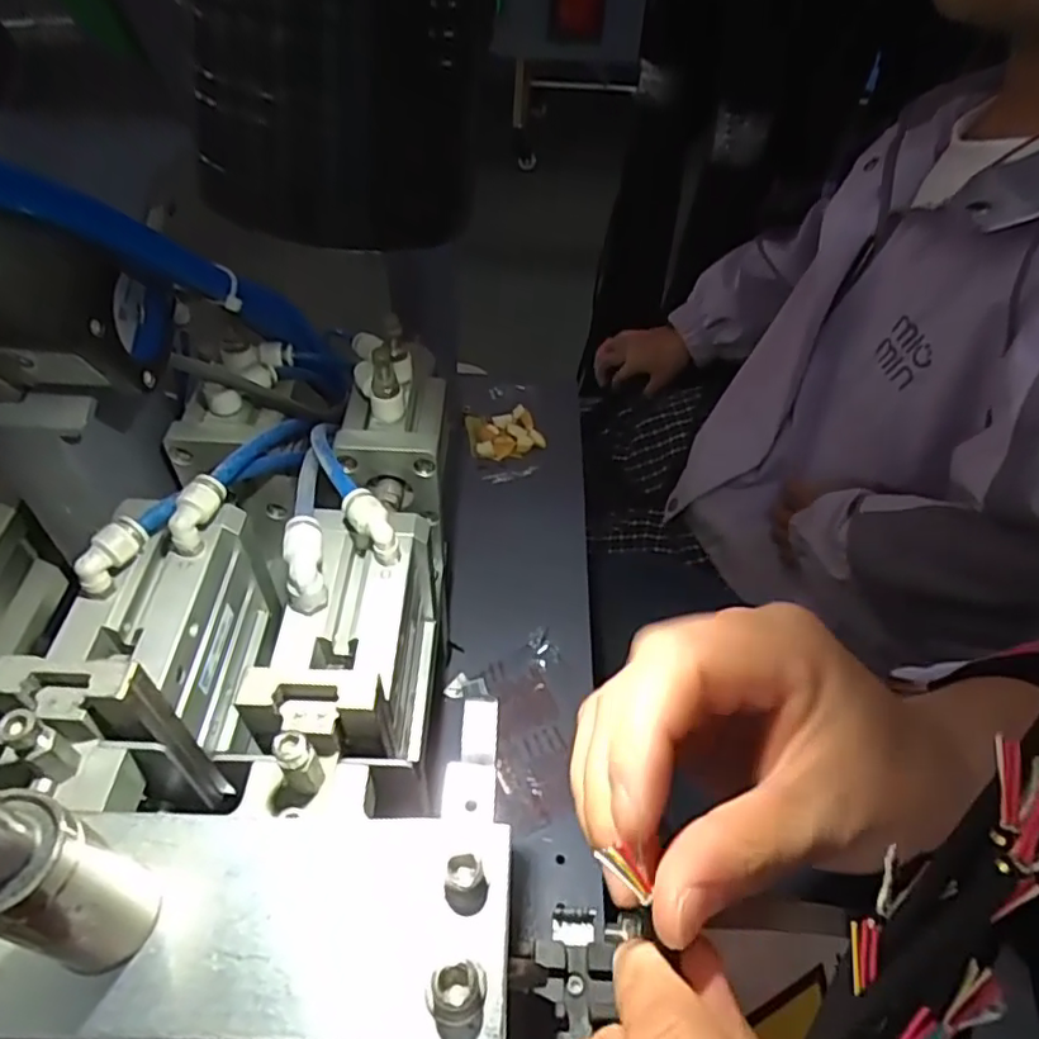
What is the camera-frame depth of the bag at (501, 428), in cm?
53.4
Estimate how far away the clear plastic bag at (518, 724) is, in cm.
38.2
